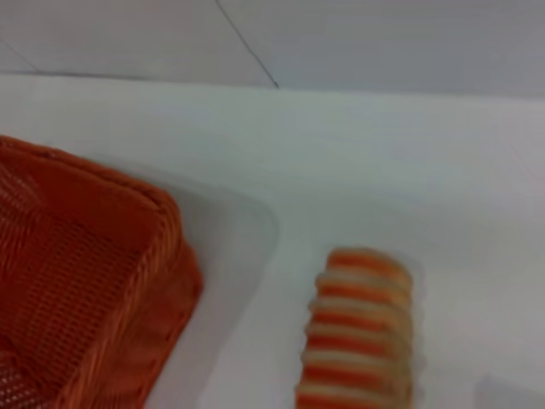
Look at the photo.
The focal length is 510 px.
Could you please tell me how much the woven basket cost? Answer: Sorry, the photo can't show that.
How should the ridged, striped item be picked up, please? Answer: Please grip it gently by its sides, as it may be soft.
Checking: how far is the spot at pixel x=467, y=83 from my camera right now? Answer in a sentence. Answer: In this image, the depth of the spot at pixel x=467, y=83 is roughly 36.8 cm.
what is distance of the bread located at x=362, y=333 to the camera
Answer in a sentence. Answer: The estimated depth of the bread located at x=362, y=333 from the camera is 28.8 cm.
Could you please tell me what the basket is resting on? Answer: A white surface.
